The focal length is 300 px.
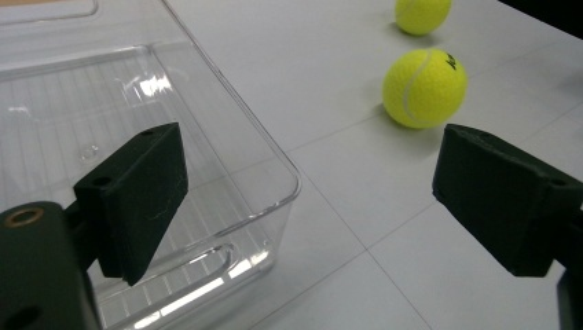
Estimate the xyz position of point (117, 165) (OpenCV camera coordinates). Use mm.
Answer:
(-42, 0, 72)

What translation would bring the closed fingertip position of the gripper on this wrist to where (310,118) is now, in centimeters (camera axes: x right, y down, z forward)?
(1.1, -3.5, 15.0)

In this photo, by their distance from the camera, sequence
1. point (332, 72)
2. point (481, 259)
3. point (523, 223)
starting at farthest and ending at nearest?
point (332, 72), point (481, 259), point (523, 223)

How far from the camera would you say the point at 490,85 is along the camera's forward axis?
34.4cm

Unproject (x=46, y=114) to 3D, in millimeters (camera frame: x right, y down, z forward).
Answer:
(-182, -37, 219)

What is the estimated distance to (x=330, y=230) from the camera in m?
0.193

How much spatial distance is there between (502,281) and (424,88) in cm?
14.3

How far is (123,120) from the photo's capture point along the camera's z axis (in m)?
0.226

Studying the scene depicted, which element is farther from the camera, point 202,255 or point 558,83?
point 558,83

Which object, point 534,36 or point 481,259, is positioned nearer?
point 481,259

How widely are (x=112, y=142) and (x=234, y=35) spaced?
187mm

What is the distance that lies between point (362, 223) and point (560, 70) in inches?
15.90

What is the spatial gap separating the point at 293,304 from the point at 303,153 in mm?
110

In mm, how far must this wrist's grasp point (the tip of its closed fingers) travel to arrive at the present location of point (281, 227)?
91

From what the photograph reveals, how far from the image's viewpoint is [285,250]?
17.9cm

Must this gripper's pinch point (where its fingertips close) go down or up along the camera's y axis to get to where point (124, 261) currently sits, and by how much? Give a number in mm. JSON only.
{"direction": "down", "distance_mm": 27}

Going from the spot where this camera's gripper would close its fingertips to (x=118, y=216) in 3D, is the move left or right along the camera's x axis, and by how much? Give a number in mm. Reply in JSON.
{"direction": "left", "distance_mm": 43}

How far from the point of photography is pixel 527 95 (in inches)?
13.54

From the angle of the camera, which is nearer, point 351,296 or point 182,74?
point 351,296

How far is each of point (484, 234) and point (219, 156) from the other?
17.4 cm

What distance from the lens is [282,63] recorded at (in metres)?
0.305

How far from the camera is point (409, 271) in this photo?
183mm

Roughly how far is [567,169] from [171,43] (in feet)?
1.300

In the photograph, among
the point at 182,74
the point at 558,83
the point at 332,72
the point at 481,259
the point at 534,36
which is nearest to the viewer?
the point at 481,259

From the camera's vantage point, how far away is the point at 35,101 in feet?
0.741

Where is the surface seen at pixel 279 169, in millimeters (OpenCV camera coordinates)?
(-8, 3, 217)

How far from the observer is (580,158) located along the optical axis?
0.282m
